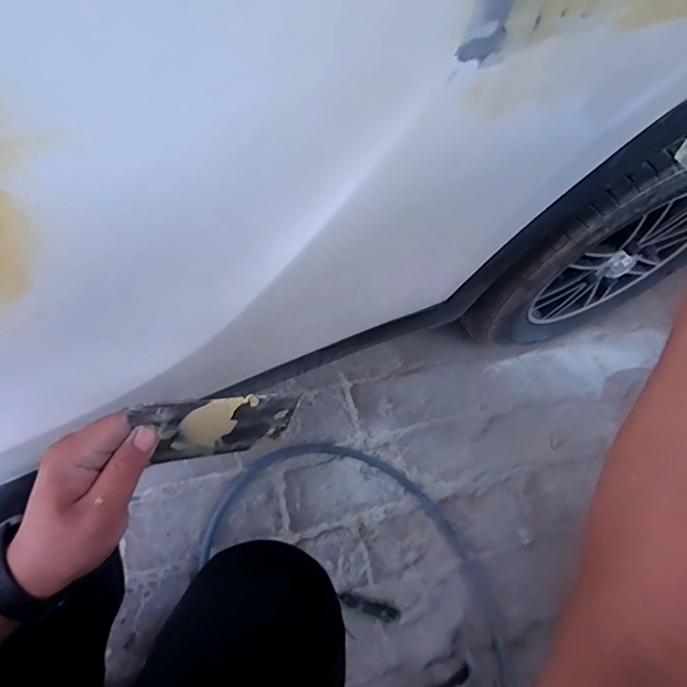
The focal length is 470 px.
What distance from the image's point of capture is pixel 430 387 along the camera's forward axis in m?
0.995

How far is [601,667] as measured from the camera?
0.226 m

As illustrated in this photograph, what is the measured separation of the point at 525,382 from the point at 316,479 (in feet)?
1.664

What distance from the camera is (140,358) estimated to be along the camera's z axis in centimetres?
47.8

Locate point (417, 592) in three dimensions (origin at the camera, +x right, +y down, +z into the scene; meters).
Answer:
(0.137, 0.460, 0.861)

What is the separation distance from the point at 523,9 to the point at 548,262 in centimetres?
43.1

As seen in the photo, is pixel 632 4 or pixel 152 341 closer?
pixel 632 4

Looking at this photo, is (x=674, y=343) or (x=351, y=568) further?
(x=351, y=568)

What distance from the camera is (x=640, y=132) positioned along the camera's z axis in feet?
1.455

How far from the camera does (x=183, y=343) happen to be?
485 mm

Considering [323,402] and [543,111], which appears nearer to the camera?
[543,111]

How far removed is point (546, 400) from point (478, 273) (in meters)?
0.550

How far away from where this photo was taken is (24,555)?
0.318 meters

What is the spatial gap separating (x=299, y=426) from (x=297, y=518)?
0.583 feet

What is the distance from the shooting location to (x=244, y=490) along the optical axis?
898 millimetres

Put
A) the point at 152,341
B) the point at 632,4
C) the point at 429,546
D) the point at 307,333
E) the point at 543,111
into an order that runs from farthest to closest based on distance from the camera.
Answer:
the point at 429,546 > the point at 307,333 > the point at 152,341 > the point at 543,111 > the point at 632,4

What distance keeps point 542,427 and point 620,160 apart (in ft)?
2.158

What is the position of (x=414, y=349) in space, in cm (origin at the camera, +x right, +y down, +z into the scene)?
(16.0, 1.3, 105.1)

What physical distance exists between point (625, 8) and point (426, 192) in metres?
0.187

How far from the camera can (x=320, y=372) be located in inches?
39.87

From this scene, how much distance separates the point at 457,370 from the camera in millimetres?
1032

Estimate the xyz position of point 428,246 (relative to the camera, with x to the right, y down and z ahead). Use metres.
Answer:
(0.094, -0.107, 0.514)

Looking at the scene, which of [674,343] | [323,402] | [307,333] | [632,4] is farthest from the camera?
[323,402]
